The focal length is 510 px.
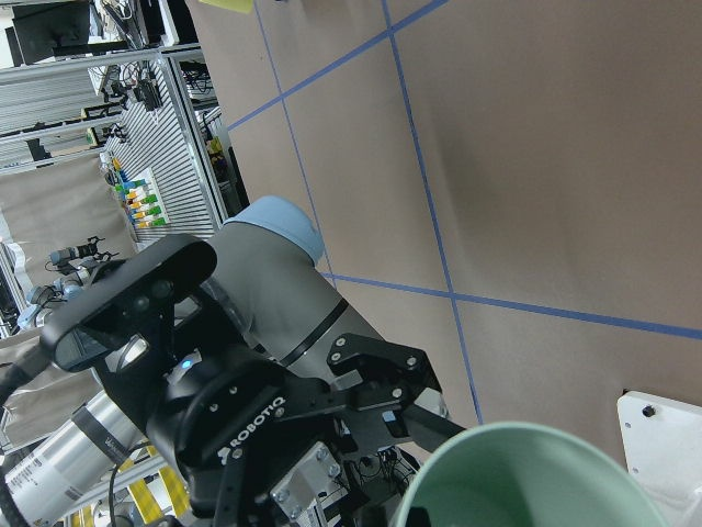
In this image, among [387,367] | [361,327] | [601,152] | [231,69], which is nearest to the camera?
[387,367]

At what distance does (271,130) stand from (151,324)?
957mm

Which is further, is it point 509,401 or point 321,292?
point 509,401

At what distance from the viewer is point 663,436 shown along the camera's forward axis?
54.5 centimetres

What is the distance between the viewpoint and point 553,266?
61.0 centimetres

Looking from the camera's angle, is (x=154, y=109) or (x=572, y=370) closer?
(x=572, y=370)

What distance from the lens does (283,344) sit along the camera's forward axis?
382mm

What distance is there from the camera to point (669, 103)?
44.0 centimetres

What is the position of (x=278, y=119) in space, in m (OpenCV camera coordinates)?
(-0.161, -0.314, 1.114)

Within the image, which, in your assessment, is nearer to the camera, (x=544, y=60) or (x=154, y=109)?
(x=544, y=60)

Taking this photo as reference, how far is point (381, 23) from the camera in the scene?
2.372 ft

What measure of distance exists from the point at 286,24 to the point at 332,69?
0.17 m

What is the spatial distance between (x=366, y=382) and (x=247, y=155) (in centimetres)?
117.0

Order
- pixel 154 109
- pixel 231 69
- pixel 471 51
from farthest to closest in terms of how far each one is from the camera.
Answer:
pixel 154 109 > pixel 231 69 > pixel 471 51

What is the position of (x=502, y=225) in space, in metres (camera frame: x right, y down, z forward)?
(0.197, -0.047, 0.657)

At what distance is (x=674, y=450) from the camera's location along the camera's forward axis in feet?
1.77

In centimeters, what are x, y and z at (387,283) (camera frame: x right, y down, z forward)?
(6.9, 4.2, 95.2)

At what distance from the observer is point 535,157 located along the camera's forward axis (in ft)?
1.90

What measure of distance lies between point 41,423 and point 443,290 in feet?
5.41

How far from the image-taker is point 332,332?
15.04 inches

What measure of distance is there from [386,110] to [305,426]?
0.62 metres

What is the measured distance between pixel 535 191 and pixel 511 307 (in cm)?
17.6

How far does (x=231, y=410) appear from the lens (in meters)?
0.26
